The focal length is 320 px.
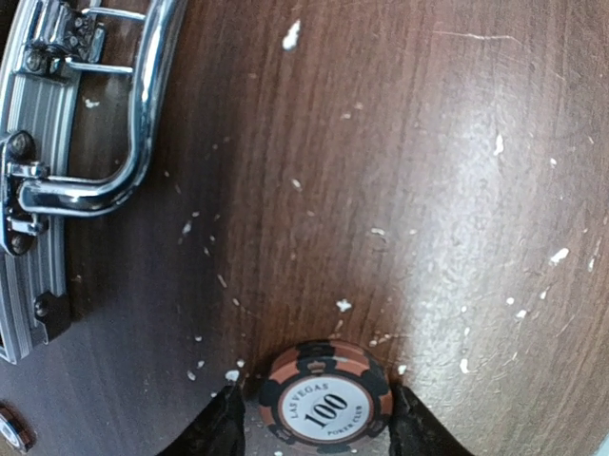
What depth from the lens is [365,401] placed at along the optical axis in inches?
3.27

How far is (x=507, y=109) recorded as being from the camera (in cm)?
7.5

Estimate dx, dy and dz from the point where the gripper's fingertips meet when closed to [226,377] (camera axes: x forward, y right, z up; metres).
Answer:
(0.004, -0.030, 0.006)

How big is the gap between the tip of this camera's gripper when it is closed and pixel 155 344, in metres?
0.057

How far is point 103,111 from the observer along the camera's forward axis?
3.24 inches

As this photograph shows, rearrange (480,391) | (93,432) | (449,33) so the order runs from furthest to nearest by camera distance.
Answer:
(93,432), (480,391), (449,33)

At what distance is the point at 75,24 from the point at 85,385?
0.137m

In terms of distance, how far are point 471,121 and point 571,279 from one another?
0.063 meters

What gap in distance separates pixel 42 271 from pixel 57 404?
89mm

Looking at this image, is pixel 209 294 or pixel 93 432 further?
pixel 93 432

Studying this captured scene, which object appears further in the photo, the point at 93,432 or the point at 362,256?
the point at 93,432

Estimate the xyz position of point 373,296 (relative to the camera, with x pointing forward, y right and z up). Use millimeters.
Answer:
(88, 17, -17)

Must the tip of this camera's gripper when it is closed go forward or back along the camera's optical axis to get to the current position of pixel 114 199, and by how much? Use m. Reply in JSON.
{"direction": "back", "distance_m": 0.018}

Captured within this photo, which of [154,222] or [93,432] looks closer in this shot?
[154,222]

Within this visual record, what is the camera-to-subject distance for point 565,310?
8.4 cm

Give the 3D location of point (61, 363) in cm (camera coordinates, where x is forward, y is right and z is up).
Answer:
(10.5, -11.2, -5.6)

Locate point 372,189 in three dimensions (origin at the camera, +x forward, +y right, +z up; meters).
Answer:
(0.082, 0.016, 0.012)

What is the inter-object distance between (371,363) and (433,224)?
43 mm

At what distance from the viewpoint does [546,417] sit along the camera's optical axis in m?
0.093

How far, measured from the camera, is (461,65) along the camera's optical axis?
2.89 inches

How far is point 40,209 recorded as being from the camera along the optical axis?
0.208ft

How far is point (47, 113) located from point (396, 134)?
10.2 centimetres

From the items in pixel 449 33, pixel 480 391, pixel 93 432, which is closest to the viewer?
pixel 449 33

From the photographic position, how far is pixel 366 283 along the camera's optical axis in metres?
0.087

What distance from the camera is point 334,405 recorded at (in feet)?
0.274

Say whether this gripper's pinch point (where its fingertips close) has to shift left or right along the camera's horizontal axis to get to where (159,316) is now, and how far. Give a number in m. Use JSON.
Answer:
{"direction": "left", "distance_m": 0.051}

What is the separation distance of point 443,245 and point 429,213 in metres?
0.010
